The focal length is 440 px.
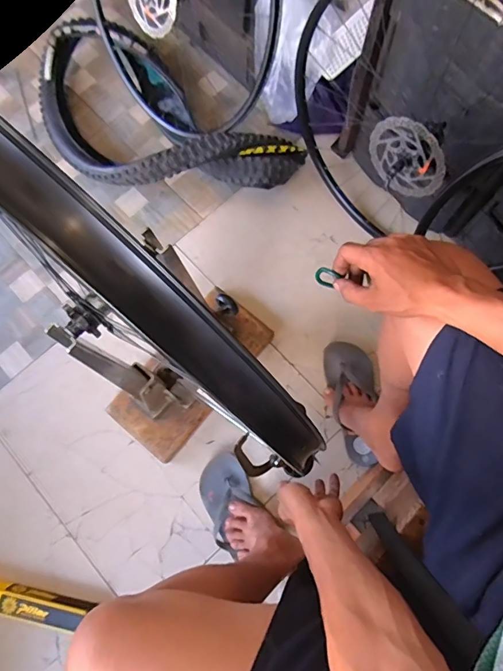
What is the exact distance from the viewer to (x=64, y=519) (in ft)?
3.097

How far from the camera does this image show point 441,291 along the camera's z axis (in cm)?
44.3

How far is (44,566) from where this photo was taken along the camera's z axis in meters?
0.909

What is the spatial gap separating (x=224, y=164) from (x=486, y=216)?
0.589 m

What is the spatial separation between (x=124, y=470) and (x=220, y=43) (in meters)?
1.141

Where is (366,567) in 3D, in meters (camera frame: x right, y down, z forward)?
(0.118, 0.239, 0.448)

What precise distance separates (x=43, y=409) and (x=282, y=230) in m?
0.714

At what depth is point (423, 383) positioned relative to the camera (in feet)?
1.710

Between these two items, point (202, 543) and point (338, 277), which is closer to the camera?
point (338, 277)

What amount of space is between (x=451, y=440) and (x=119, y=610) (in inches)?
15.15

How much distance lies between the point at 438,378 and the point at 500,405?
0.068 metres

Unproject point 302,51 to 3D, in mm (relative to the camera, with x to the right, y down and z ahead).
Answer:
(98, -540, 831)

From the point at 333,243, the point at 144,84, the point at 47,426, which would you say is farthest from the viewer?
the point at 144,84

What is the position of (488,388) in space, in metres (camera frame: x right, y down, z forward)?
(0.246, 0.054, 0.452)

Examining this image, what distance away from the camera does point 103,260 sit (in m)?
0.227

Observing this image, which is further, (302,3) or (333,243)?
(333,243)

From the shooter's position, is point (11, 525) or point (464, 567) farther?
point (11, 525)

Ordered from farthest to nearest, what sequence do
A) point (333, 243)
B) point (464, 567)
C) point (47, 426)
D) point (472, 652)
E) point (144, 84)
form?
point (144, 84), point (333, 243), point (47, 426), point (464, 567), point (472, 652)

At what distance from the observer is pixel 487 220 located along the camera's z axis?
0.856 m

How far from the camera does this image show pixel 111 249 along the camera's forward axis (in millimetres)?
228

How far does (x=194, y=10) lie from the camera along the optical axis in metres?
1.180

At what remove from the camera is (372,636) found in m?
0.367

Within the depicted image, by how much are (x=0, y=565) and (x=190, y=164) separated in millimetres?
964
